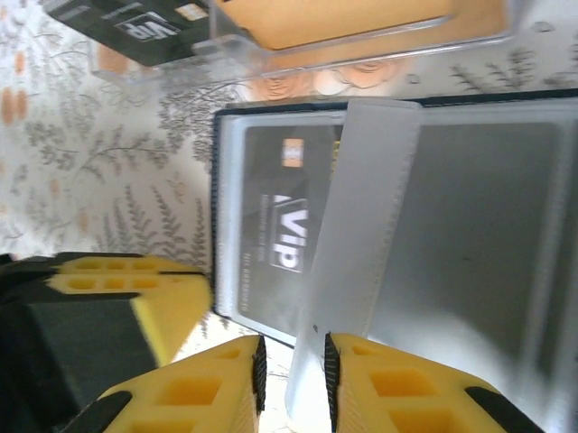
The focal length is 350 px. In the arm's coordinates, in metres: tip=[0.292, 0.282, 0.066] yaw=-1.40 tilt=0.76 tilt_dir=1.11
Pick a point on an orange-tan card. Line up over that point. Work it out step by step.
Orange-tan card: pixel (343, 18)
Going straight down, the gripper lands at: (363, 313)
Offset right in the image ≈ 0.000 m
Offset up in the image ≈ 0.099 m
Image right, in the arm's axes = (cos(yaw), sin(yaw)) = (cos(-1.40), sin(-1.40)) = (0.170, -0.985)
Image up, in the arm's axes = (-sin(yaw), cos(yaw)) = (0.985, 0.170)
Move = offset right * image right + offset up * image up = 0.000 * (0.170, -0.985) + 0.099 * (0.985, 0.170) = (0.098, 0.017) m
New position = tip + move = (0.292, 0.282) + (0.098, 0.017) = (0.390, 0.299) m
Distance to move = sqrt(0.098^2 + 0.017^2) = 0.099 m
Lined up before the move (within 0.02 m)? 0.099 >= 0.02, so no
